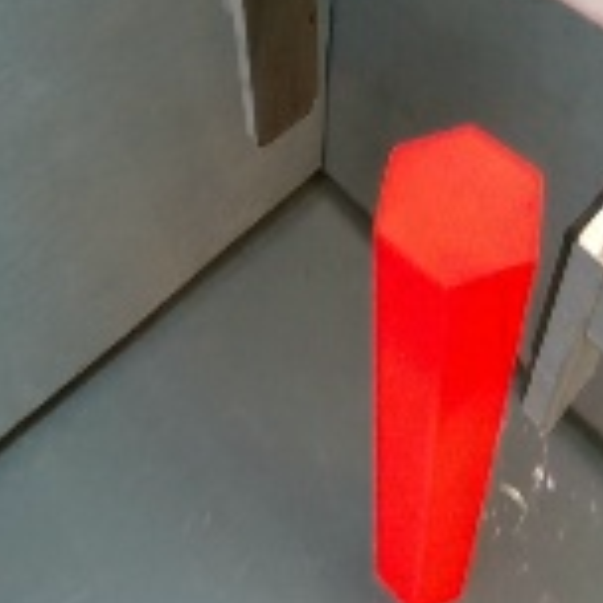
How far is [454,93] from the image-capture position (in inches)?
12.48

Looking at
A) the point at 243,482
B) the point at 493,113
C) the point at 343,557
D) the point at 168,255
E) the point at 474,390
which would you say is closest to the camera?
the point at 474,390

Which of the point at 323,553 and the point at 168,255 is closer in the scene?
the point at 323,553

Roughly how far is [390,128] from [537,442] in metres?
0.15

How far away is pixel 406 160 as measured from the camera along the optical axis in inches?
5.82

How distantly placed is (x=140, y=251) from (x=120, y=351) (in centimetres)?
3.9

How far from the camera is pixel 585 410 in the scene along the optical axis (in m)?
0.26

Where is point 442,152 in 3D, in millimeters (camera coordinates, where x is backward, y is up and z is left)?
(-149, 27, -34)

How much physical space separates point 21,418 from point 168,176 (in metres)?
0.11

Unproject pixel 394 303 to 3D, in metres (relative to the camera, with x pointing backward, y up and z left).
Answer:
(-0.146, 0.000, -0.022)

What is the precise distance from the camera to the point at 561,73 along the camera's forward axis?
0.28 metres

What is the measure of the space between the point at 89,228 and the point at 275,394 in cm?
10.7

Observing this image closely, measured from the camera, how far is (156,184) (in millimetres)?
324

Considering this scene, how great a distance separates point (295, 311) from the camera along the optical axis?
32.5 cm

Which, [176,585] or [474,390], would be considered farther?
[176,585]

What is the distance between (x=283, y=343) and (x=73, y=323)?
0.10 m

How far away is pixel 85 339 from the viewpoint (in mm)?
309

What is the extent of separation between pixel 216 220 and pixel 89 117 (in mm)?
71

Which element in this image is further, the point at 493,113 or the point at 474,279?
the point at 493,113

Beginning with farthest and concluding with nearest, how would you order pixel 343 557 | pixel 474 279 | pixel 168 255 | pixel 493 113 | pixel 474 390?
pixel 168 255
pixel 493 113
pixel 343 557
pixel 474 390
pixel 474 279

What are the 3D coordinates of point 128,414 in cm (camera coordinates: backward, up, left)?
(-30.2, -4.1, 8.2)

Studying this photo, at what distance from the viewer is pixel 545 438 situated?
0.27 m

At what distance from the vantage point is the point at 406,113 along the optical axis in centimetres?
33.5
